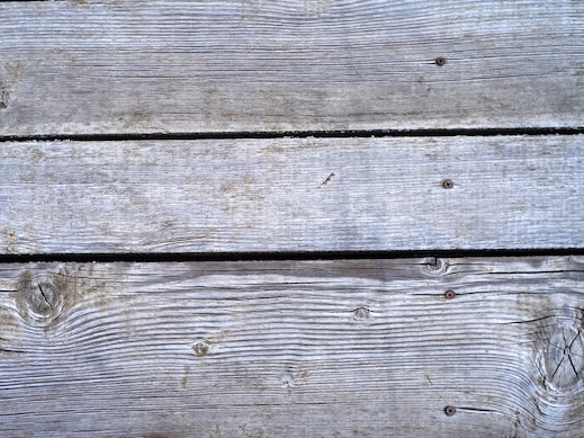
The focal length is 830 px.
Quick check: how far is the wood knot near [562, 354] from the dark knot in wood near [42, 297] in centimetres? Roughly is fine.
44 centimeters
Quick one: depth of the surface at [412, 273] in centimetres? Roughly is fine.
70 centimeters
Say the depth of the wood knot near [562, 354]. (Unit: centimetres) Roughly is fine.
70 centimeters
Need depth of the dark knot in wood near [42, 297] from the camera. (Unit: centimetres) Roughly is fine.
71 centimeters
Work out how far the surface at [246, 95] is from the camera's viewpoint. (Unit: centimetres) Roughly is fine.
71 centimeters
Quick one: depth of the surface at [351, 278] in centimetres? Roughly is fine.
71 centimeters
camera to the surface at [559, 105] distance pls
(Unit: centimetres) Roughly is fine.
71 centimeters
